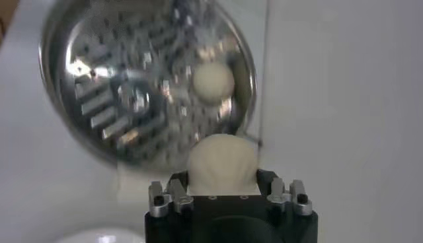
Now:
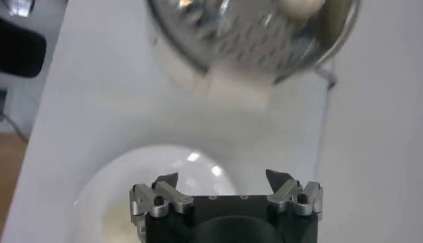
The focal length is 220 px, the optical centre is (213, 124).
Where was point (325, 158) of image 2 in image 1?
hidden
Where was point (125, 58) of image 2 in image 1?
[48, 136]
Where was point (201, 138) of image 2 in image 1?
[134, 207]
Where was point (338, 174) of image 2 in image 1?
hidden
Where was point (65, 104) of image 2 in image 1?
out of view
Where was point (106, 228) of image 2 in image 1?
out of view
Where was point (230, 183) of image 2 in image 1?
out of view
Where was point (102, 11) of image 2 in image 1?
[22, 91]
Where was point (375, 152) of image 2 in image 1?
hidden
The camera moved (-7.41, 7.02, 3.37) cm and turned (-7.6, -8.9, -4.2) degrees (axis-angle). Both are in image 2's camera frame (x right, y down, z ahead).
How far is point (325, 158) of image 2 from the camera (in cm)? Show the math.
In image 1: hidden, so can't triangulate
Depth ≈ 51.7 cm
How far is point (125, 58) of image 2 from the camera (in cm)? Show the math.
In image 1: (48, 136)
Lens distortion: small
Without the rotation = (48, 136) rotated by (7.6, 8.9, 4.2) degrees = (96, 97)
Shift in y = 97 - 58 = 39 px
Pixels from centre = 97 - 124 = -27 px
Depth = (focal length * move down - pixels from centre * move ahead) / shift = (220 * 7.02 - (-27) * 3.37) / 39 = (1544.4 - (-90.99)) / 39 = 1635.39 / 39 = 41.9 cm
